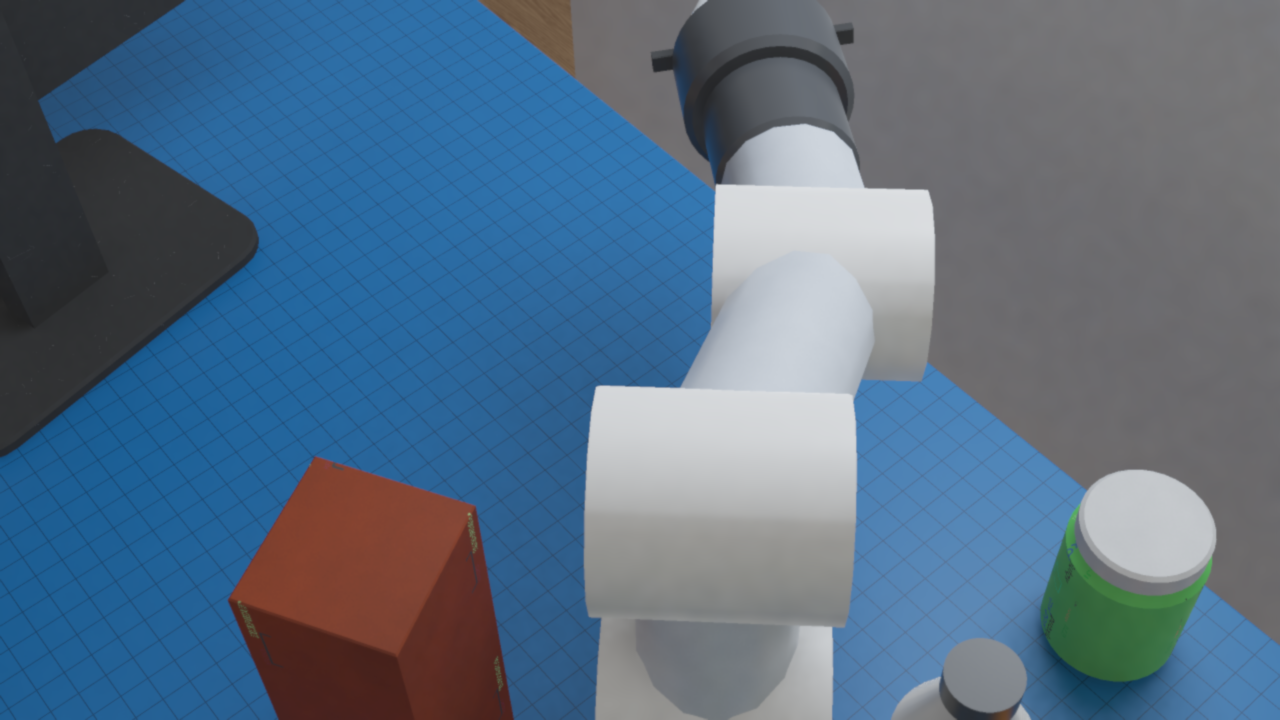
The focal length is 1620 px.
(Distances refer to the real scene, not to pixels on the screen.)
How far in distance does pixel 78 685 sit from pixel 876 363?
0.430 meters

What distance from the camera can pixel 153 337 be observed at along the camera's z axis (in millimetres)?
937

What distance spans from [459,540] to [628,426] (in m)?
0.119

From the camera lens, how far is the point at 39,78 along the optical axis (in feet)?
2.898

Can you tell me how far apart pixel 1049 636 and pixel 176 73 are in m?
0.673

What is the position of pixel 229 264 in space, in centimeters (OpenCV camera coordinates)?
(-24.4, -5.7, 96.3)

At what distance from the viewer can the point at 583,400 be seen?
2.972 ft

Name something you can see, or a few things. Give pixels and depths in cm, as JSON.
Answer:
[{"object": "jar", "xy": [1127, 575], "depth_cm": 72.0}]

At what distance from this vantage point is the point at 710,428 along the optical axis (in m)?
0.536

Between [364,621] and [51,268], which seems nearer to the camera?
[364,621]

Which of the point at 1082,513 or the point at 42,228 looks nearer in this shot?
the point at 1082,513

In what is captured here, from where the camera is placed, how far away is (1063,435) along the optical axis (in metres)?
1.453

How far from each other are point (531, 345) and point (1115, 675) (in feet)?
1.198

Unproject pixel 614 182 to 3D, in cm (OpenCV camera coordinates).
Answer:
(-1.6, -11.1, 101.3)

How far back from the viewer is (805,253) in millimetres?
644

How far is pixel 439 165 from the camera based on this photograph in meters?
1.025

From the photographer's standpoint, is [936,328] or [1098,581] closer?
[1098,581]

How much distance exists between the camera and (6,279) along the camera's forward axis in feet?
2.974
